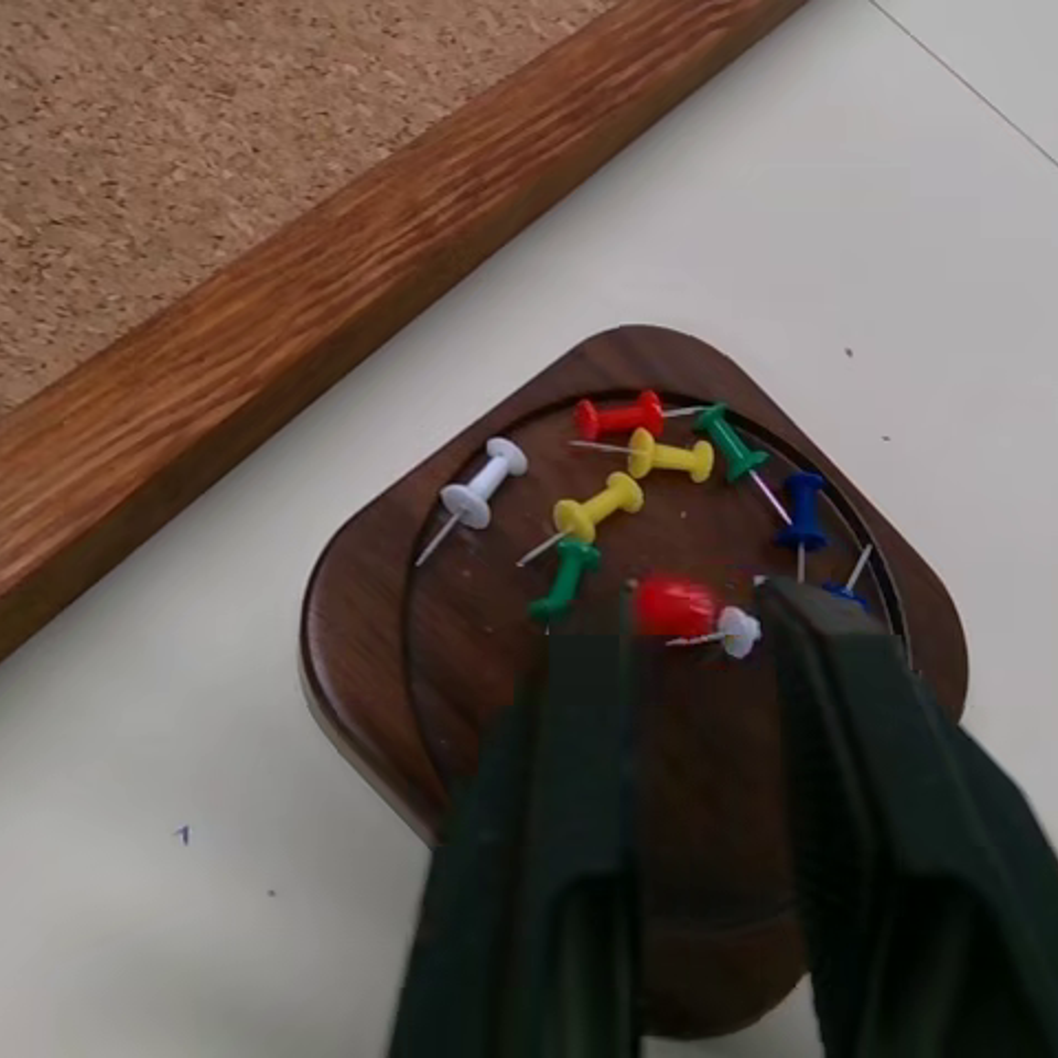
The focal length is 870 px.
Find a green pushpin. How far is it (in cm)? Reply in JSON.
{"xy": [578, 556], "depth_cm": 13.3}
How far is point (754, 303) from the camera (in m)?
0.18
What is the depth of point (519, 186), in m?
0.15
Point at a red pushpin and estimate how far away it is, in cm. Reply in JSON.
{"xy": [675, 607], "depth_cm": 13.3}
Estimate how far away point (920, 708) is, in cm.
7.0
